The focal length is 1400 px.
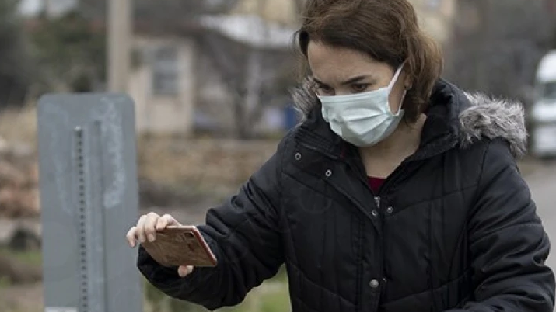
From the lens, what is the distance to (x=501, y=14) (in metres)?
55.2

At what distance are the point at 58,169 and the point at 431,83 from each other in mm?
1255

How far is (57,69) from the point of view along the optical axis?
106 ft

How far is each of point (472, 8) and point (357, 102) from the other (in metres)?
47.2

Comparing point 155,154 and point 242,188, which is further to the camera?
point 155,154

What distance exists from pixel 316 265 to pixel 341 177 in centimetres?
21

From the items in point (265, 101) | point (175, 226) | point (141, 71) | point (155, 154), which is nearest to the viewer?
point (175, 226)

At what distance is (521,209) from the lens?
308cm

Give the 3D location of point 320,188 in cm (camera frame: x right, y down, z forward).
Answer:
(10, 7, 323)

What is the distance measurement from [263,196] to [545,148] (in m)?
30.5

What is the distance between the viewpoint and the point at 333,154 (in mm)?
3237

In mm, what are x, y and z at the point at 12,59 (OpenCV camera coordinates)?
(-4711, -1717, 24678)

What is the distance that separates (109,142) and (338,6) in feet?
3.56

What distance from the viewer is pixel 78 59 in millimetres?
34772

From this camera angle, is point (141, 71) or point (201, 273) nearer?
point (201, 273)

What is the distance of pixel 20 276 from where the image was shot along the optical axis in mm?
12857

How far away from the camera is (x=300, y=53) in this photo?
135 inches

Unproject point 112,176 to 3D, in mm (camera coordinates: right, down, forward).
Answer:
(-470, 58, 3955)

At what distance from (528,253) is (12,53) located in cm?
2242

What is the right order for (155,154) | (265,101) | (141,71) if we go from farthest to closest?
(141,71)
(265,101)
(155,154)

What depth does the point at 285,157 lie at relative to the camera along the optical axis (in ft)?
10.9

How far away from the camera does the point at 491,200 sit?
122 inches

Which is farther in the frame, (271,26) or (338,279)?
(271,26)
